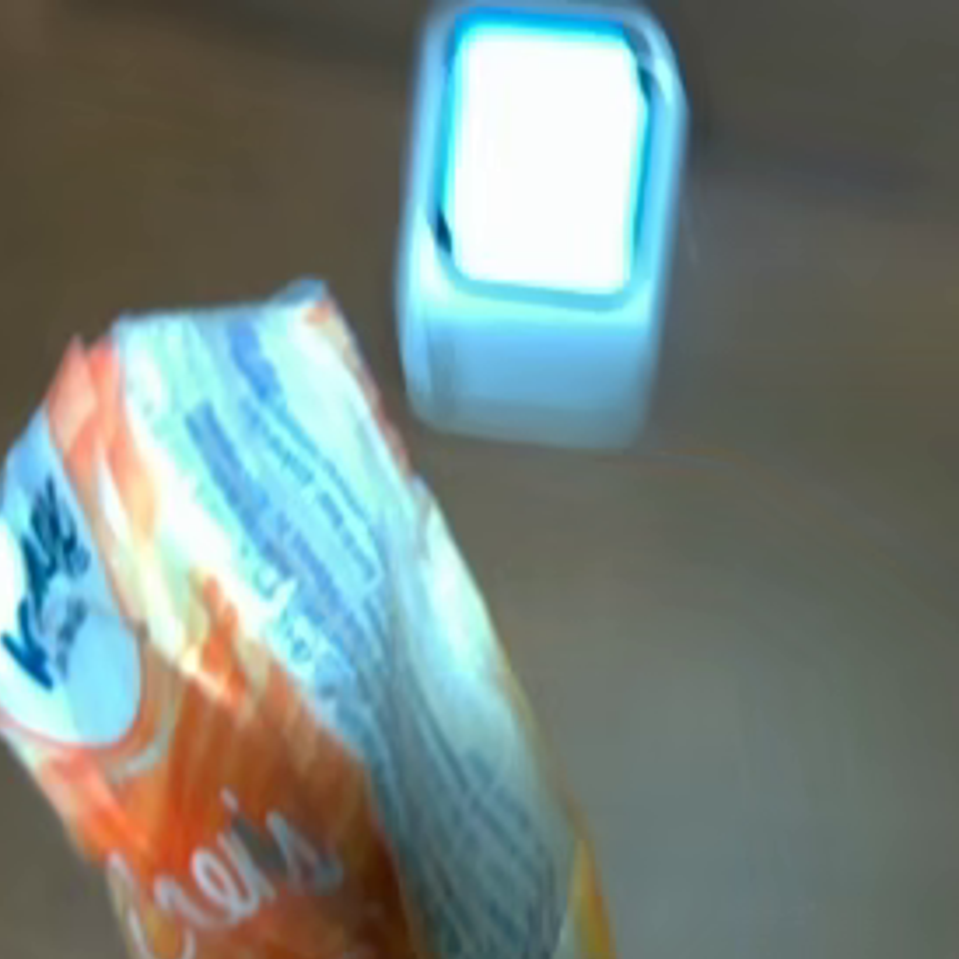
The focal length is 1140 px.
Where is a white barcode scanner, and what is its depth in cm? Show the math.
Pixel: (554, 117)
Endpoints: (407, 206), (675, 234)
Size in pixels = √((675 - 407)² + (234 - 206)²) = 269 px
Actual size ≈ 9.1 cm
Depth = focal length × actual size / size in pixels = 1140 × 9.1 / 269 = 38.6 cm
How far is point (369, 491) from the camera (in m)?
0.096
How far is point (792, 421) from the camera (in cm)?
43.7
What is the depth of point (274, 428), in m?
0.095
